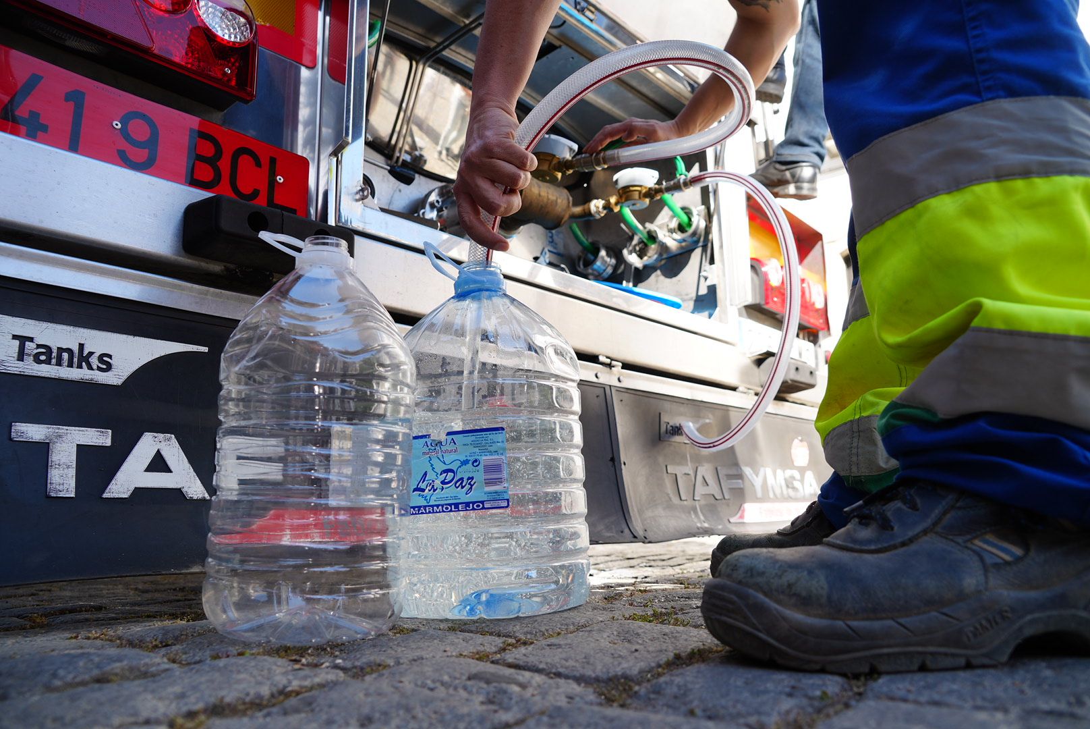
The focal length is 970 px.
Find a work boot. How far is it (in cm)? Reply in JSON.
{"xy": [780, 538], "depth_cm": 82.2}
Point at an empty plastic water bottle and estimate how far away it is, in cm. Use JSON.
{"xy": [309, 460], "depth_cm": 81.6}
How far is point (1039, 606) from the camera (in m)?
0.564
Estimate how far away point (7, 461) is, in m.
0.720
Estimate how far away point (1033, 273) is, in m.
0.606
